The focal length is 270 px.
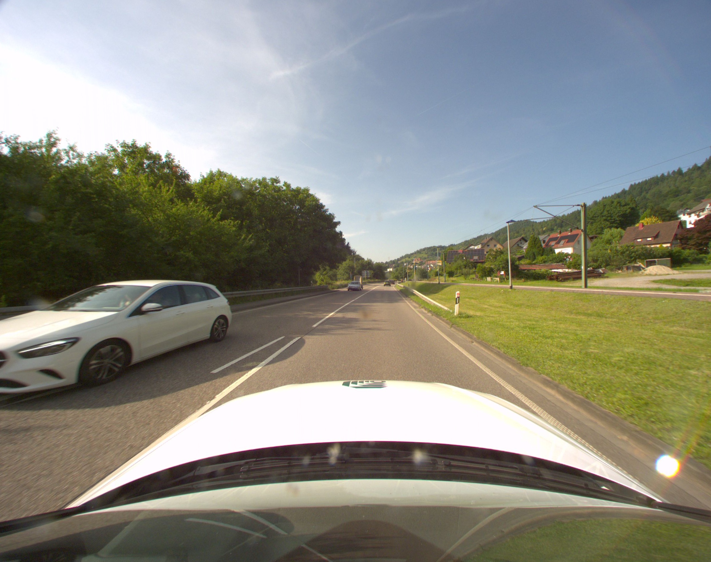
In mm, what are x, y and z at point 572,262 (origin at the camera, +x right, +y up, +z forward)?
(39438, 3187, 49534)

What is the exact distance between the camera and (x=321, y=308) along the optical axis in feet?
49.9

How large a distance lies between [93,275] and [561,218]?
96.2 ft

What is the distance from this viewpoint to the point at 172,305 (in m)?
5.32

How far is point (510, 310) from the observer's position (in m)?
12.8

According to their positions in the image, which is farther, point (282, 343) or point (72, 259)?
point (72, 259)

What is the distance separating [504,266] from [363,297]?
30507 mm

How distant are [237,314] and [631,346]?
9.25m

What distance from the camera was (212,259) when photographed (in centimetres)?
1505

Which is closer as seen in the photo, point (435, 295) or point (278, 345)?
point (278, 345)

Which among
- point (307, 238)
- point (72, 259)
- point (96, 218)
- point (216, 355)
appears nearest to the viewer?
point (216, 355)

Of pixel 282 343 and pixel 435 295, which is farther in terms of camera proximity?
pixel 435 295

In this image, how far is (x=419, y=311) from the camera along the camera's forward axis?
13.4m

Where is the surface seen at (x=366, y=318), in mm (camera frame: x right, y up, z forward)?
(267, -1590, 11074)

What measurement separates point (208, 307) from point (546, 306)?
14.0 m

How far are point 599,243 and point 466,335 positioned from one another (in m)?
98.4

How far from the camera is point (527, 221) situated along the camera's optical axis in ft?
72.2

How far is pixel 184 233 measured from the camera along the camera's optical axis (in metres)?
13.5

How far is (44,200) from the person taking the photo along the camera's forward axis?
29.6 feet

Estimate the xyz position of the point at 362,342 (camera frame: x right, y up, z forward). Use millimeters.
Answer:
(46, -1590, 6803)

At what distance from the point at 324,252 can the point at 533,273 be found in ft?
119

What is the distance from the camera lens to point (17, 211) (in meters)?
7.89

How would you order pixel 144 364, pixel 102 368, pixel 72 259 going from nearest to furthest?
pixel 102 368
pixel 144 364
pixel 72 259
